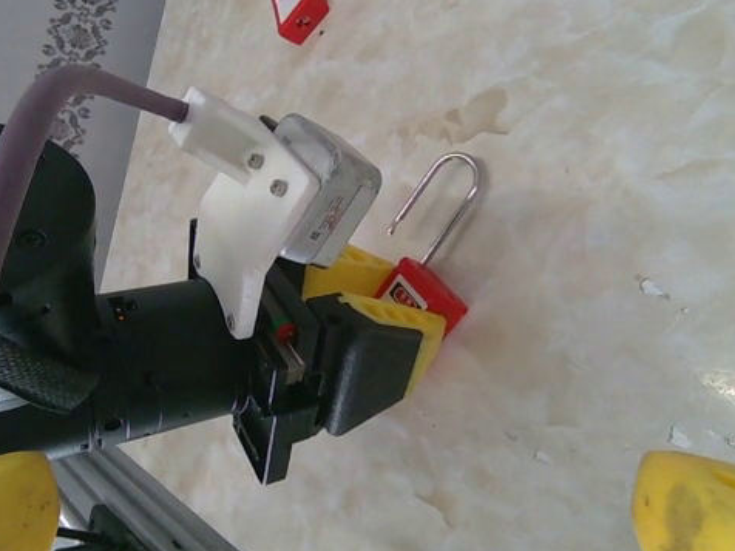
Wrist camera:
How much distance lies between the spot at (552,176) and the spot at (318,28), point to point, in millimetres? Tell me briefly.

~248 millimeters

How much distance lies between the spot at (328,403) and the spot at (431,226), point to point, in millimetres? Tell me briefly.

~122 millimeters

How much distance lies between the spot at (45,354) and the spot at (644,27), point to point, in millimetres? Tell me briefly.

~257 millimeters

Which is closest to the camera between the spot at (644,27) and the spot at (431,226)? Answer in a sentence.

The spot at (644,27) is the nearer one.

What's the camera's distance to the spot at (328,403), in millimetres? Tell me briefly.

244 millimeters from the camera.

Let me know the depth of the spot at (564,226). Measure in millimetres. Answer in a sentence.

It's about 266 millimeters away.

